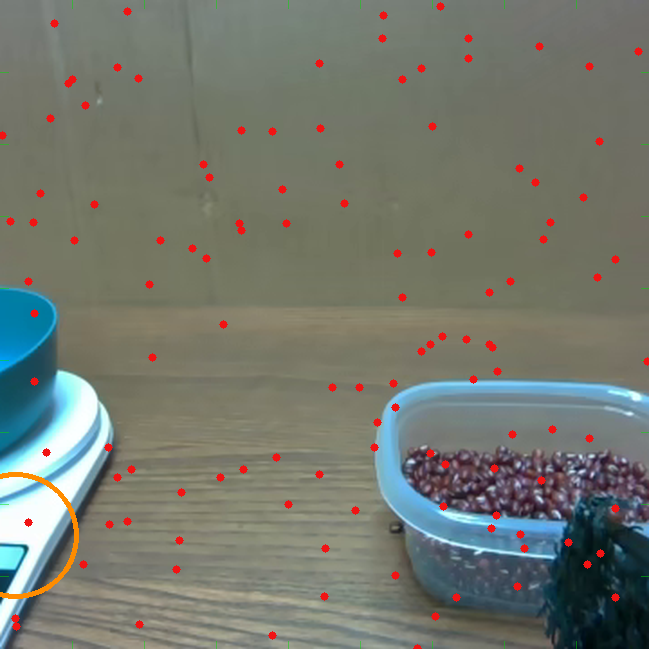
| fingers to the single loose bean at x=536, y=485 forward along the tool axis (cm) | 17.1 |
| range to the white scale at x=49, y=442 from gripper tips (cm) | 31.4 |
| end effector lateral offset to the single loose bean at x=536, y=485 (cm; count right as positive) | 13.4 |
